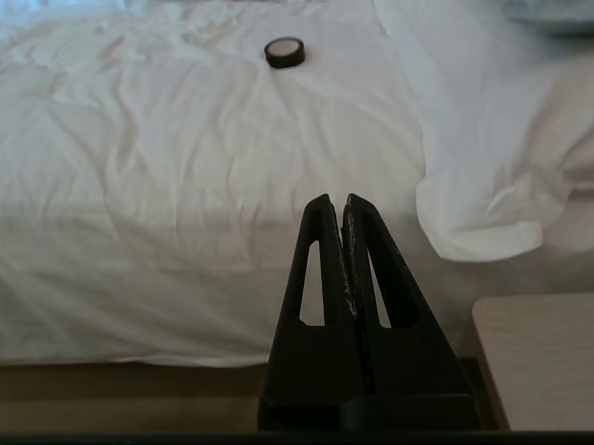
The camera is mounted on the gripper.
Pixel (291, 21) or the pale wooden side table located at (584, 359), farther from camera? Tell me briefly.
Pixel (291, 21) sits farther back.
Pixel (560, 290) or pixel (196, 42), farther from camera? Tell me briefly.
Pixel (196, 42) sits farther back.
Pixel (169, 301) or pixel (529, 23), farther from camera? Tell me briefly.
Pixel (169, 301) sits farther back.
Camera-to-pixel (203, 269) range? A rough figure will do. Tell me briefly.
Close to 0.39 m.
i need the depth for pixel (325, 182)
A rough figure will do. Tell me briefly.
That's 0.37 m.
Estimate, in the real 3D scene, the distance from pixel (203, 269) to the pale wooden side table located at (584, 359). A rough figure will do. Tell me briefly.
Just about 0.33 m.
